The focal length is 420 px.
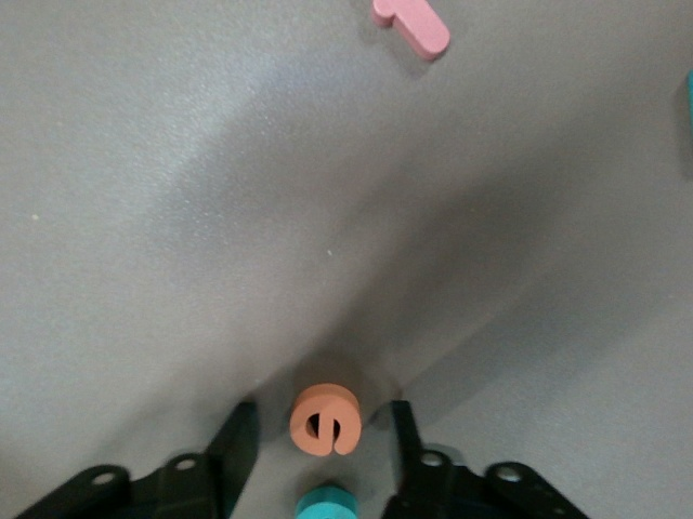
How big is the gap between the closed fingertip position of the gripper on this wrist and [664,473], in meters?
0.138

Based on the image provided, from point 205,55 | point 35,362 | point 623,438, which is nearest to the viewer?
point 205,55

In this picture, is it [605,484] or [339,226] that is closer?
[339,226]

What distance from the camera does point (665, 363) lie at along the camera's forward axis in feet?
0.508

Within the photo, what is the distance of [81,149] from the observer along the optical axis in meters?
0.124

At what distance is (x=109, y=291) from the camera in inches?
5.34

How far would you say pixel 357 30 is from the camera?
4.76 inches

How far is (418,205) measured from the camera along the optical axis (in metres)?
0.135

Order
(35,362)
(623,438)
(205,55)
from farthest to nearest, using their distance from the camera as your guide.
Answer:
(623,438) → (35,362) → (205,55)

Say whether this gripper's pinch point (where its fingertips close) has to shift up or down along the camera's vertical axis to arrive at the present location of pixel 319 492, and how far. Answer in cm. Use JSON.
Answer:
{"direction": "down", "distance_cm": 2.4}

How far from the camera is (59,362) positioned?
0.462ft

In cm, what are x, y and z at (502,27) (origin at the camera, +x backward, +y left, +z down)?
(-12.3, -4.5, -7.0)

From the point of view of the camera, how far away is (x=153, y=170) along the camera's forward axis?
0.127 metres

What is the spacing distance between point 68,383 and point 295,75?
0.127 m

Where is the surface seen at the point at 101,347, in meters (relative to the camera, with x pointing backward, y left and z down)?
(-0.140, 0.084, 0.028)

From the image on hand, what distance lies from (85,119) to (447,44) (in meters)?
0.109

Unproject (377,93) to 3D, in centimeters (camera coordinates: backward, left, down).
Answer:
(-12.5, -0.8, -5.1)

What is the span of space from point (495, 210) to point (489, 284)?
25 millimetres

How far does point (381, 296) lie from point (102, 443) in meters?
0.113

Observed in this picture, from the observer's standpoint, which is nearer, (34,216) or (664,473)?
(34,216)

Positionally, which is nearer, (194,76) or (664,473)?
(194,76)

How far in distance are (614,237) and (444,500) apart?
10.5cm

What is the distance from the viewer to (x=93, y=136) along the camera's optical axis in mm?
124

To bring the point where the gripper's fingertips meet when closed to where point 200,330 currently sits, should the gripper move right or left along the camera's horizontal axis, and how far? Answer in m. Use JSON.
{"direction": "left", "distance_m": 0.040}

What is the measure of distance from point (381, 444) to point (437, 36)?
138 millimetres

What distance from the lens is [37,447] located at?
148 mm

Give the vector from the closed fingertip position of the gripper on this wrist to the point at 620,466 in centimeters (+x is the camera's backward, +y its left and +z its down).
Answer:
(-0.1, -11.8, 1.8)
